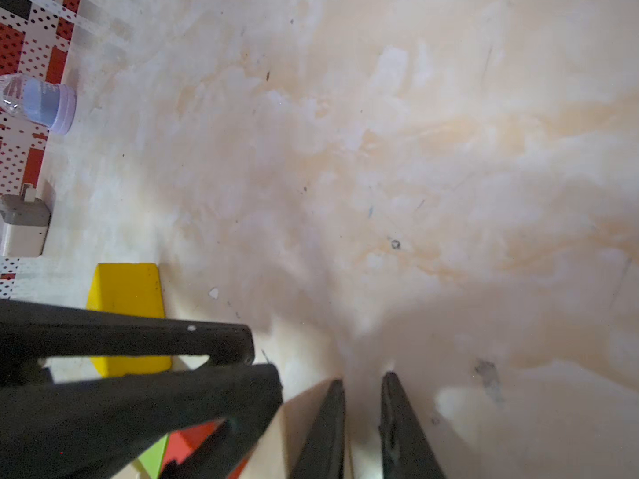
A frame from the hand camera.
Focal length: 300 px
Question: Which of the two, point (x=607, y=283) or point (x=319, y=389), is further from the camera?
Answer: point (x=319, y=389)

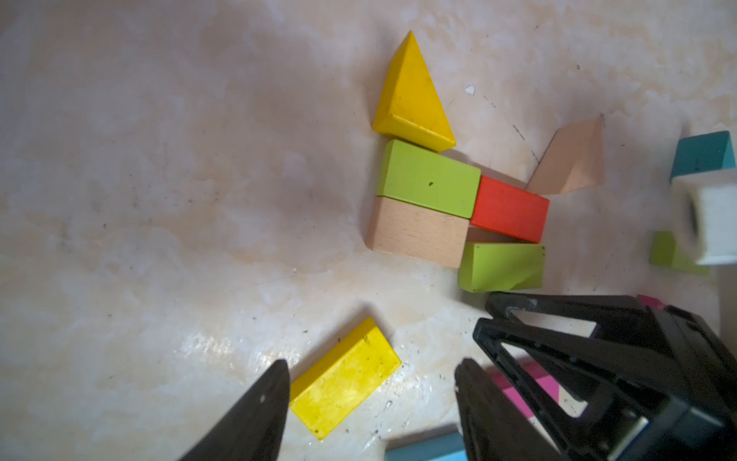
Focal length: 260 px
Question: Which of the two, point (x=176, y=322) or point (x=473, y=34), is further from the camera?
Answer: point (x=473, y=34)

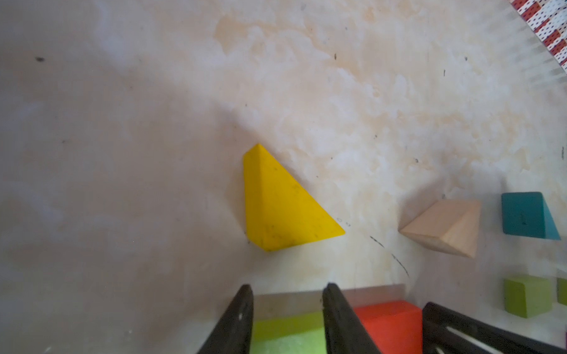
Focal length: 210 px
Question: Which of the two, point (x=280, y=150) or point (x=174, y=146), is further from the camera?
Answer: point (x=280, y=150)

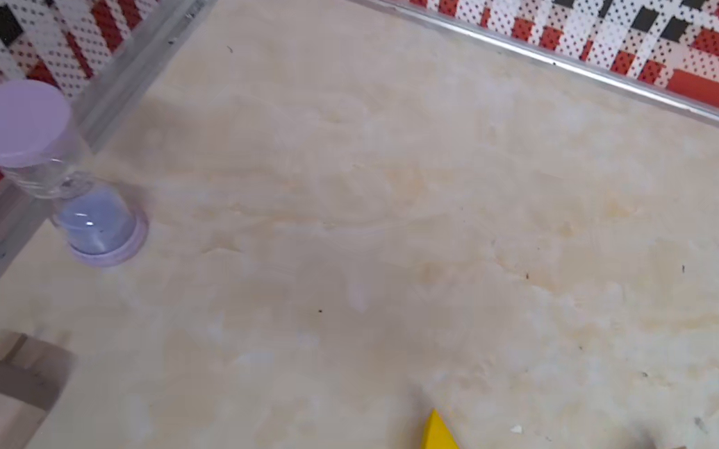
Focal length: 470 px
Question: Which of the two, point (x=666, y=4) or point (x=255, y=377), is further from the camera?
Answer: point (x=666, y=4)

